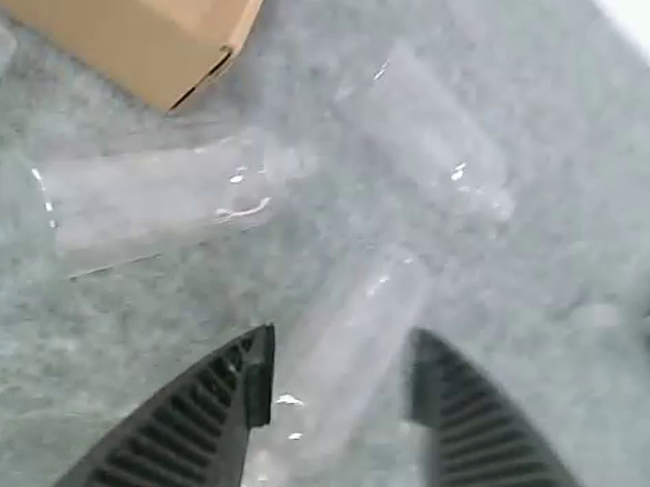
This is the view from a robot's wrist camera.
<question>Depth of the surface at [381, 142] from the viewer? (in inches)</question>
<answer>12.0 in</answer>
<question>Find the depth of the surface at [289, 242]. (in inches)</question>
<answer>10.2 in</answer>
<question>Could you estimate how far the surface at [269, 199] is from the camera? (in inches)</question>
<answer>10.2 in</answer>
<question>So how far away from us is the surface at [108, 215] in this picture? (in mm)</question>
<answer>221 mm</answer>
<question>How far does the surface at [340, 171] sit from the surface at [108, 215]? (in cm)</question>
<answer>10.8 cm</answer>
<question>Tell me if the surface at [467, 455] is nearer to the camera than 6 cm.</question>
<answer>No</answer>
